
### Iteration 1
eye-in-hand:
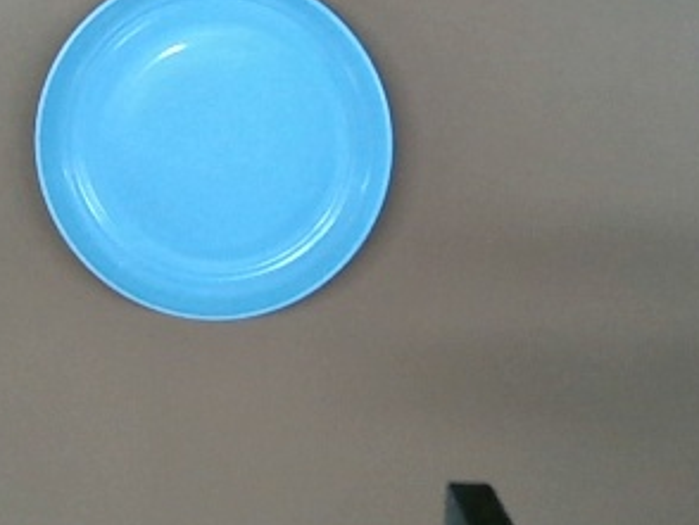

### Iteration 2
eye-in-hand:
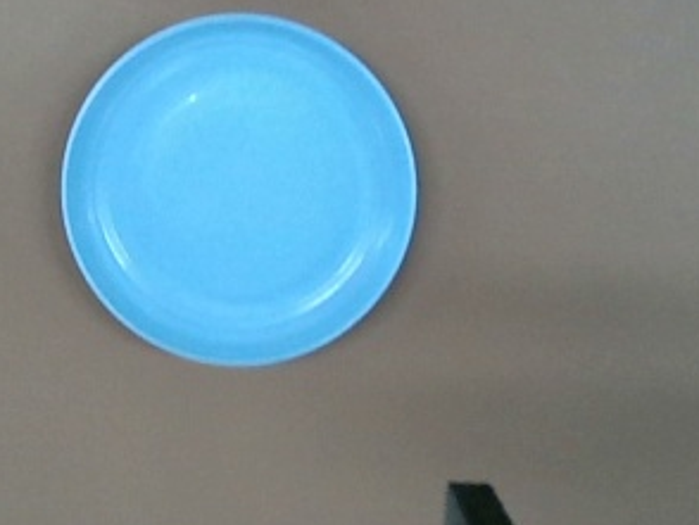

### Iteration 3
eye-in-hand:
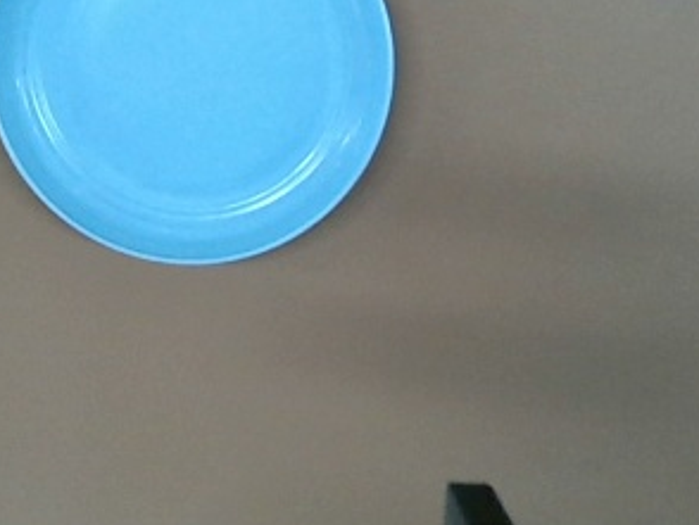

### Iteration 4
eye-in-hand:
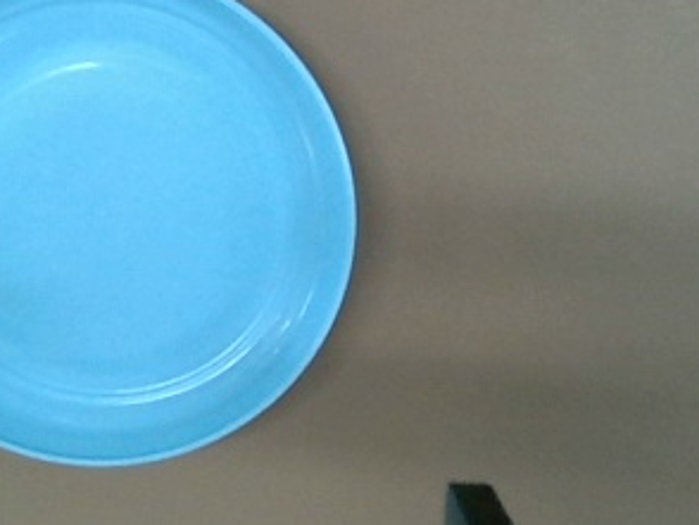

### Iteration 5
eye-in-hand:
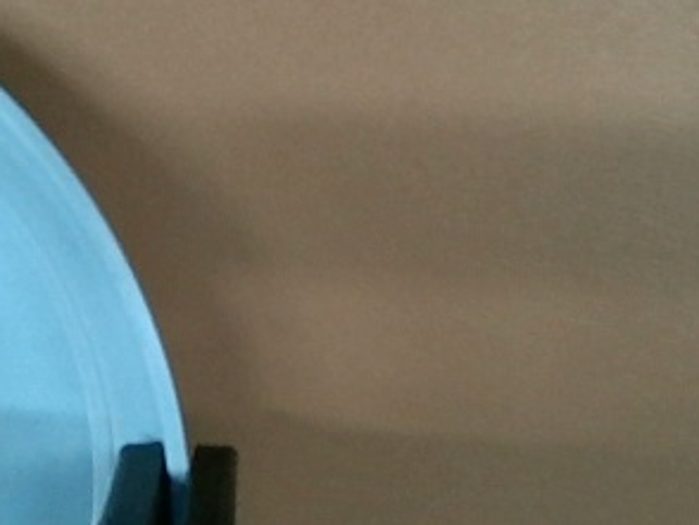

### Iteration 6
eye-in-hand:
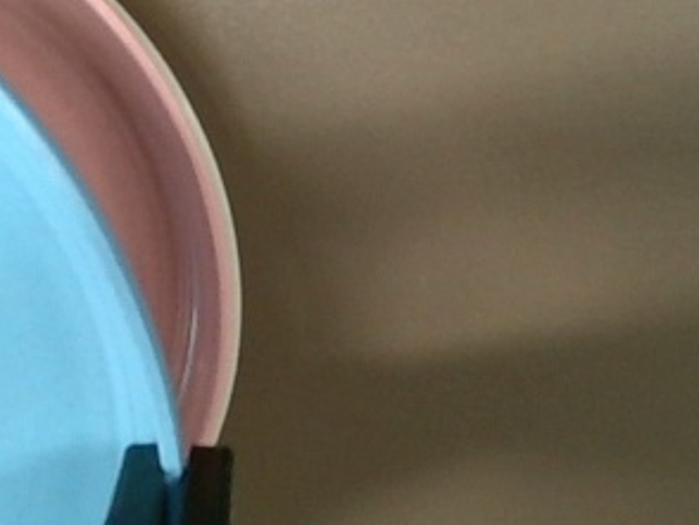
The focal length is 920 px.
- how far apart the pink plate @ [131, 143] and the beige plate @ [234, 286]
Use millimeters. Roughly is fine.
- Approximately 43 mm.
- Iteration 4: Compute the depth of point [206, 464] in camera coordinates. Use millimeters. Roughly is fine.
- Approximately 397 mm.
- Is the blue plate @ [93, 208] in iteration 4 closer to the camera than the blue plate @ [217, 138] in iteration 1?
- Yes.
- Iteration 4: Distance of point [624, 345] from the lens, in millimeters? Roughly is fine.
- Approximately 403 mm.
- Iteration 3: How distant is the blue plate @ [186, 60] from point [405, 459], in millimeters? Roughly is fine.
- Approximately 256 mm.
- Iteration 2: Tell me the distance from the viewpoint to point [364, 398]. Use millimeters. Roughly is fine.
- Approximately 566 mm.
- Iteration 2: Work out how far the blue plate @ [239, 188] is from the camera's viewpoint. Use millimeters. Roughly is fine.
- Approximately 526 mm.
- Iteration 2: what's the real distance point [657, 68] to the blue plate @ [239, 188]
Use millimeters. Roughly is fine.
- Approximately 250 mm.
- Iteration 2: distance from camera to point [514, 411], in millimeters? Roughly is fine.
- Approximately 576 mm.
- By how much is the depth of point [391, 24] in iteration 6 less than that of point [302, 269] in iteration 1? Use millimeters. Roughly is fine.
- 308 mm.
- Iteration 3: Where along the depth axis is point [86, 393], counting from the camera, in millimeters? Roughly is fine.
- Approximately 511 mm.
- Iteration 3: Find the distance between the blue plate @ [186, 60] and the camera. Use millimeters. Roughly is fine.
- Approximately 449 mm.
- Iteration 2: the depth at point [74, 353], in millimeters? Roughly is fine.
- Approximately 545 mm.
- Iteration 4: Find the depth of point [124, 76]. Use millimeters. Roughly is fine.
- Approximately 344 mm.
